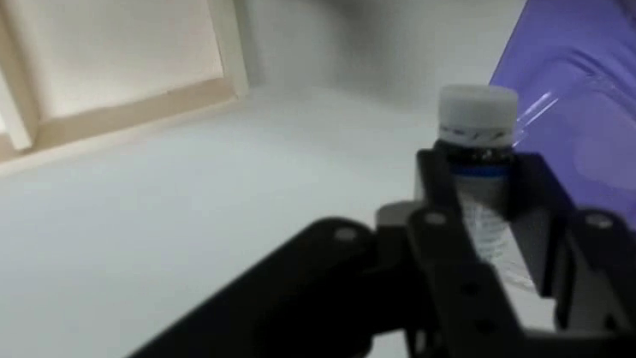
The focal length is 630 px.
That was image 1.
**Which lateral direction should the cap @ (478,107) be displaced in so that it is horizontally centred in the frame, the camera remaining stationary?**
left

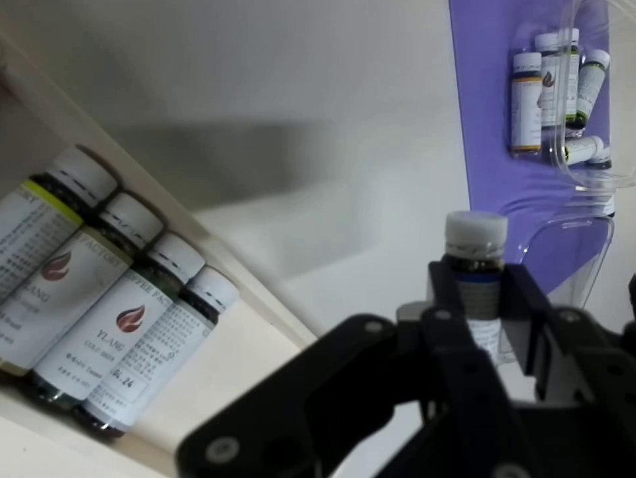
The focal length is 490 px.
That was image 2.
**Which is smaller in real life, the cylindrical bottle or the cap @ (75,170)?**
the cap

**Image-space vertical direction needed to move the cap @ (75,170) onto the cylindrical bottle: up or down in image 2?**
down

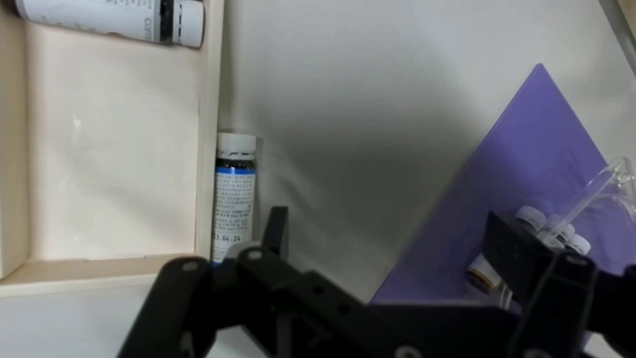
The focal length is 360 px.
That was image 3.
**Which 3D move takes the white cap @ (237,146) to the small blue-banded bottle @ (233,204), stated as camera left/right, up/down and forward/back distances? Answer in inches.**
left by 0.1 in, down by 1.3 in and forward by 0.2 in

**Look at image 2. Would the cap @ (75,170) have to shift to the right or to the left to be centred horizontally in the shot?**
right

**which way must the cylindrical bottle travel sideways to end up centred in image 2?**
right

